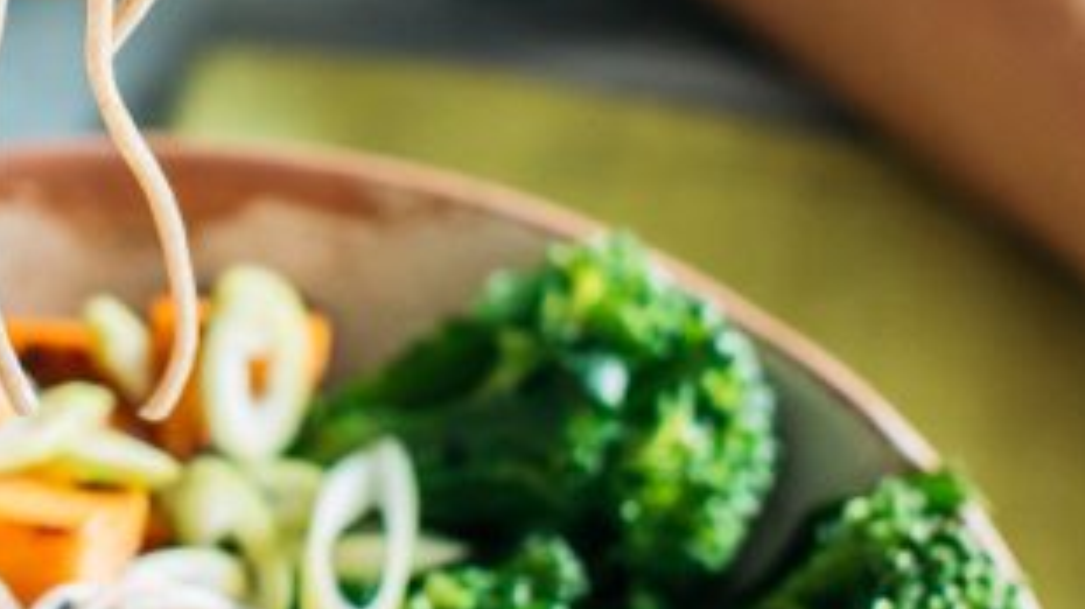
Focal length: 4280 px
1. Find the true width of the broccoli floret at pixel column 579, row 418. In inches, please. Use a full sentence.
The physical width of the broccoli floret at pixel column 579, row 418 comes out to 2.0 inches.
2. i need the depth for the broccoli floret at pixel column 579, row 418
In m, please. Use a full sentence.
Along the camera's viewing axis, the broccoli floret at pixel column 579, row 418 is 0.487 metres out.
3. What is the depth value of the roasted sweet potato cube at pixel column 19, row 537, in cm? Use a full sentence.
The camera is separated from the roasted sweet potato cube at pixel column 19, row 537 by 47.9 centimetres.
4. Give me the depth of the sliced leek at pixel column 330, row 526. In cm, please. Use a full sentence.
The estimated depth of the sliced leek at pixel column 330, row 526 from the camera is 48.6 centimetres.
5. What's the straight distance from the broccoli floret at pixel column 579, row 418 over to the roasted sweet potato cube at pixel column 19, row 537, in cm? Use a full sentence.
Between the broccoli floret at pixel column 579, row 418 and the roasted sweet potato cube at pixel column 19, row 537, the distance is 6.6 centimetres.
